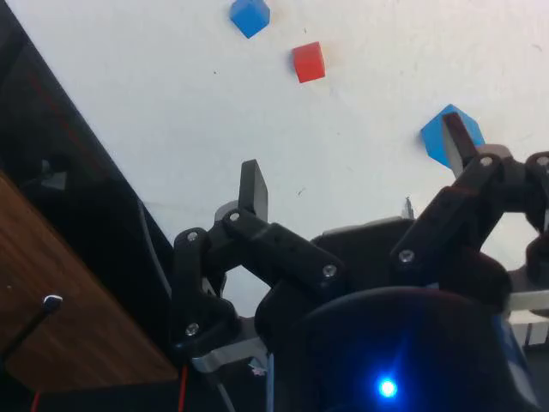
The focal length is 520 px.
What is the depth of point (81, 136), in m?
1.570
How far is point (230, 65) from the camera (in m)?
0.598
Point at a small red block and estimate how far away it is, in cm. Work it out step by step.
Position in the image: (307, 59)
Edge pixels: (304, 45), (312, 79)
Size in the image = √((312 − 304)² + (79 − 45)²) = 35 px
Physical size ≈ 3.7 cm
Distance = focal length × physical size ÷ size in the image = 520 × 3.7 ÷ 35 = 55.0 cm
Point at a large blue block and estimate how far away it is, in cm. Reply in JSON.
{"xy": [431, 133], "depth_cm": 64.6}
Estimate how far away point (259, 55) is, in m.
0.588
